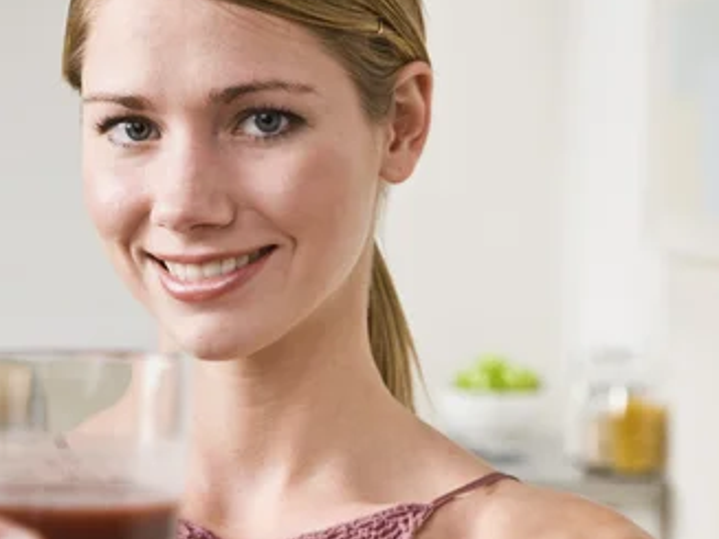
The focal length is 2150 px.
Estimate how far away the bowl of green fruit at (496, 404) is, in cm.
479.7
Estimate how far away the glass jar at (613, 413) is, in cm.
434.8
